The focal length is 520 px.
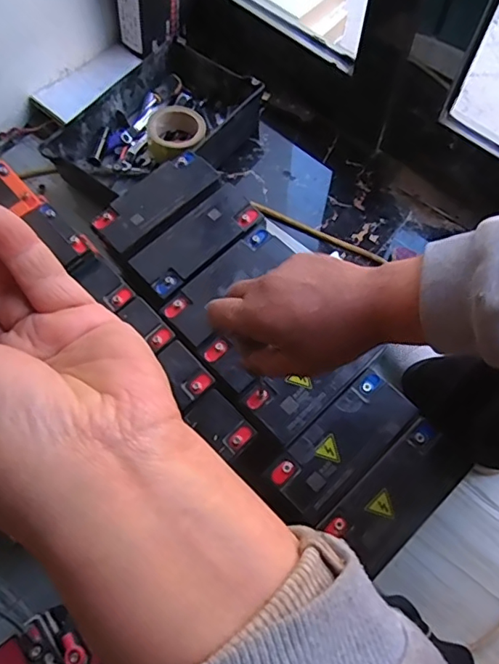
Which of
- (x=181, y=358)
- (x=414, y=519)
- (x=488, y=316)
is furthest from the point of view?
(x=181, y=358)

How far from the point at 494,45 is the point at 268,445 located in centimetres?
112.4

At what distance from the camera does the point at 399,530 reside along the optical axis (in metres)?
0.528

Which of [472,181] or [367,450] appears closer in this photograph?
[367,450]

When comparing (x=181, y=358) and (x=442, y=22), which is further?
(x=442, y=22)

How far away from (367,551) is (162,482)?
43.0cm

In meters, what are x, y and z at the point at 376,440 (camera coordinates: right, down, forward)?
(0.137, 0.118, 0.561)

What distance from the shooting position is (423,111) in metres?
0.988

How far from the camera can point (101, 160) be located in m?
0.871

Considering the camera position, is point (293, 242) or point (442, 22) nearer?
point (293, 242)

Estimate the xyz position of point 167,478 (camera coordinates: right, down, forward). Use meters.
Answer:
(-0.025, 0.044, 0.155)

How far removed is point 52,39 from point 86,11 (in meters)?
0.077

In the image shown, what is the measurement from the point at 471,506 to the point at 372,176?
0.542 meters

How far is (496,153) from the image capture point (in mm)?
737

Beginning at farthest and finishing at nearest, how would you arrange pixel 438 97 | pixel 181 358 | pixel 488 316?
pixel 438 97, pixel 181 358, pixel 488 316

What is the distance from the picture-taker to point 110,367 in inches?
6.64

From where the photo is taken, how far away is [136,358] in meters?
0.174

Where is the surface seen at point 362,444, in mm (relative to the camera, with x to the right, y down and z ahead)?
(122, 121, 560)

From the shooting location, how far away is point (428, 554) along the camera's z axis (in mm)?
674

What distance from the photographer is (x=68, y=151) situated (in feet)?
2.778

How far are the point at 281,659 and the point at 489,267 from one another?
0.223 metres

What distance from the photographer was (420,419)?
0.568 m

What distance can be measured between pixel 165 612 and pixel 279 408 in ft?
1.428
